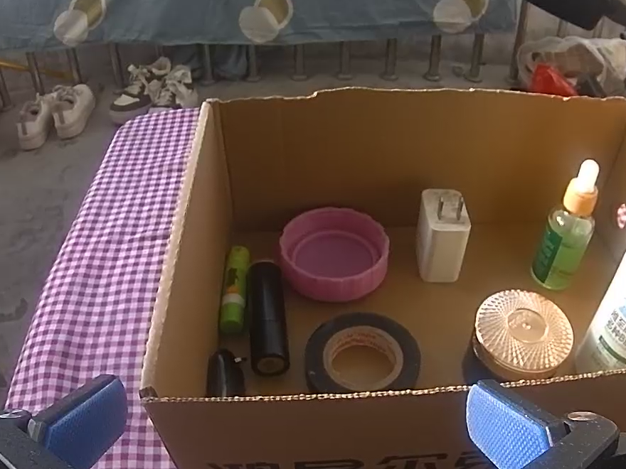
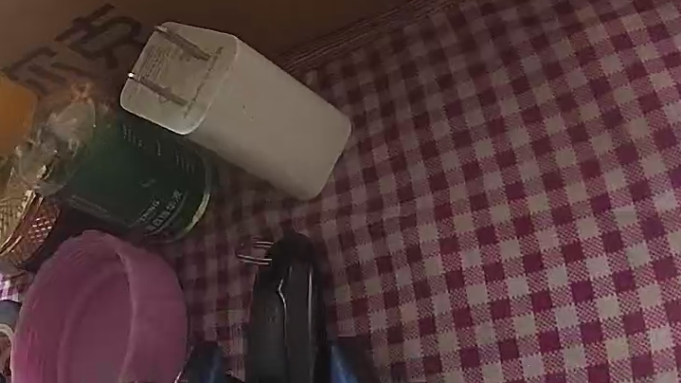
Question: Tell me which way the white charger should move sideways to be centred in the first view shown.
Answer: Left.

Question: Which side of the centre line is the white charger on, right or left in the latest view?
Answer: Left.

